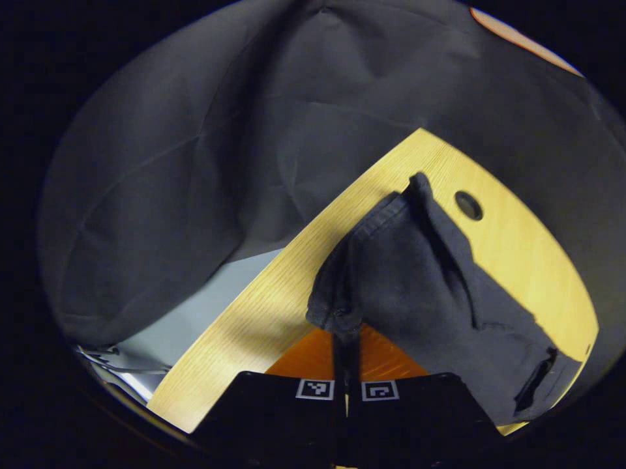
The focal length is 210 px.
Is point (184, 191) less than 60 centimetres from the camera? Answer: Yes.
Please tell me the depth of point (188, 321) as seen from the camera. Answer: About 71.9 centimetres.
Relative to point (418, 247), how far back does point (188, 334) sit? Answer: About 52.1 centimetres.
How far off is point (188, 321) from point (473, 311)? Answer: About 97.3 centimetres.
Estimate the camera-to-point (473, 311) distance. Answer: About 15.0 centimetres.
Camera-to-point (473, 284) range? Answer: About 15.9 centimetres.
